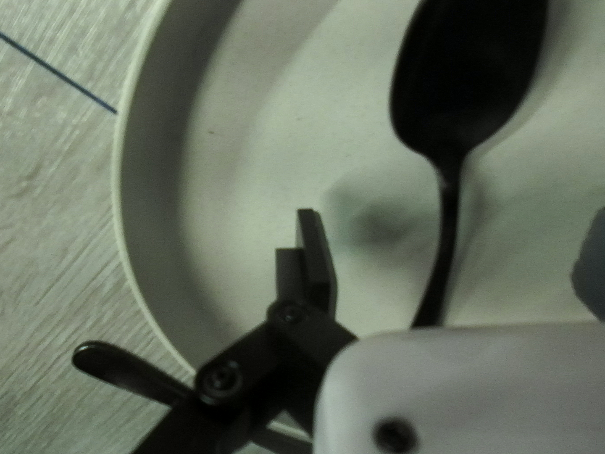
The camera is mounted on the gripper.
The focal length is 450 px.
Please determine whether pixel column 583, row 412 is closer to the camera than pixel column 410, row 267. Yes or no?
Yes.

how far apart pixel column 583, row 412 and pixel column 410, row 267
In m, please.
About 0.116 m.

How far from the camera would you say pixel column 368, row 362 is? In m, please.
Somewhere near 0.080 m.

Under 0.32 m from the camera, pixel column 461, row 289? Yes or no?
Yes.

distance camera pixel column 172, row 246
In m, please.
Pixel column 172, row 246 sits about 0.162 m away.

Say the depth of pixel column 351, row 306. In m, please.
Pixel column 351, row 306 sits about 0.197 m away.

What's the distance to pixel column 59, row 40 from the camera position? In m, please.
The depth is 0.126 m.

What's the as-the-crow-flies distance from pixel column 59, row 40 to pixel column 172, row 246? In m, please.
roughly 0.075 m

